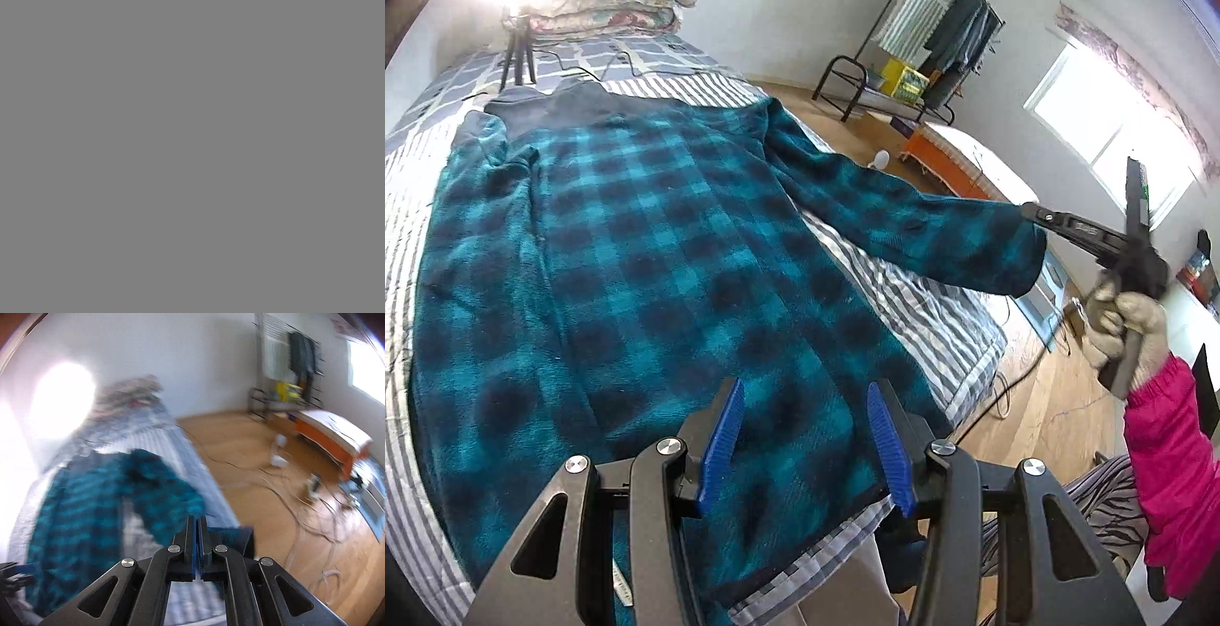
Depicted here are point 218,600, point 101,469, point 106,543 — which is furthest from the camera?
point 101,469

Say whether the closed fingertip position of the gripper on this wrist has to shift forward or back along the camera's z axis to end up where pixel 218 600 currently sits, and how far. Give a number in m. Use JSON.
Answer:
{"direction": "forward", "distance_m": 0.049}

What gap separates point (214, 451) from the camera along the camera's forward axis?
3.552 ft

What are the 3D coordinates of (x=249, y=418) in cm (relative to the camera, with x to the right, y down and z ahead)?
(66.6, -73.3, 157.4)

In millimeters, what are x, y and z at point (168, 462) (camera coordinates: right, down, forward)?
(-78, -57, 474)

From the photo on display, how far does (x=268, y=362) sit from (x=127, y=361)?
1.567 meters

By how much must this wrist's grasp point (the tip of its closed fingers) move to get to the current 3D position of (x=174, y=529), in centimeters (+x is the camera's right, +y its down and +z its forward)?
(-3.4, 5.2, 12.8)

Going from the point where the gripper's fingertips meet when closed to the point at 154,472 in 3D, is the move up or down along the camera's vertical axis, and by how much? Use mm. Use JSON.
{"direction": "up", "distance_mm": 56}

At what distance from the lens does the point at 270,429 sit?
130.4cm

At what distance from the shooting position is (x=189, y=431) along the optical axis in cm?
139.9

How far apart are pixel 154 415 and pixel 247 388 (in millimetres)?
1453

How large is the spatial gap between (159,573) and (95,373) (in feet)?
6.244

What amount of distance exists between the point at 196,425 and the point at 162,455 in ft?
3.543

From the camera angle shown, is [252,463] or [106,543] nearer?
[106,543]

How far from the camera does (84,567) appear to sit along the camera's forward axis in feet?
0.647

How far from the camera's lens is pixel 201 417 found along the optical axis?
1.679 meters

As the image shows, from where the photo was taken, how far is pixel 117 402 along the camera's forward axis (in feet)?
3.407

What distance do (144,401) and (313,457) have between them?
4.937ft

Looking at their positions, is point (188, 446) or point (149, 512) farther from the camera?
point (188, 446)

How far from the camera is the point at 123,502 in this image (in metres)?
0.339

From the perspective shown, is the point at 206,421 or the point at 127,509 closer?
the point at 127,509

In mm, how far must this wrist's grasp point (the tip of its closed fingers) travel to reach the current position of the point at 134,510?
232

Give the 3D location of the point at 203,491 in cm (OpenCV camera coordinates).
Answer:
(2.5, 2.8, 36.3)

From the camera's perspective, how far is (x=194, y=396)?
5.222 feet

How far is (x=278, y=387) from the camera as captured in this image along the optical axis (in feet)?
4.696

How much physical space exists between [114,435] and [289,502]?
3.416ft

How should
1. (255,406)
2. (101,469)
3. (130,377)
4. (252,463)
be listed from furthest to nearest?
(255,406), (130,377), (252,463), (101,469)
